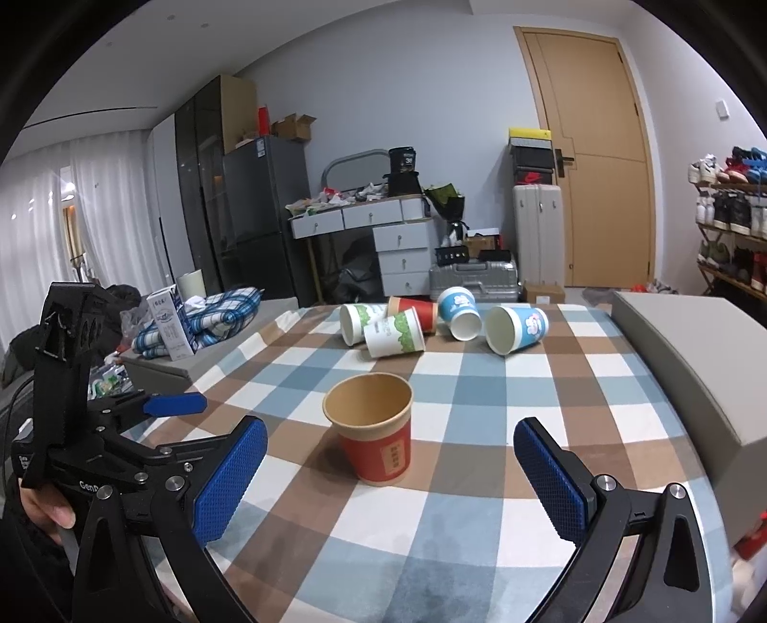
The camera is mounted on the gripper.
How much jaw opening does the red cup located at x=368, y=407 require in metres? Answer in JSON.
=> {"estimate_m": 0.057}
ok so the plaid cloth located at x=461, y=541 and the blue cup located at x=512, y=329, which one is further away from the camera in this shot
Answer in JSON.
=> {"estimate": "blue cup"}
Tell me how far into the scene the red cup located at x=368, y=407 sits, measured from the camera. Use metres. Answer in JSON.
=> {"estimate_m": 0.258}
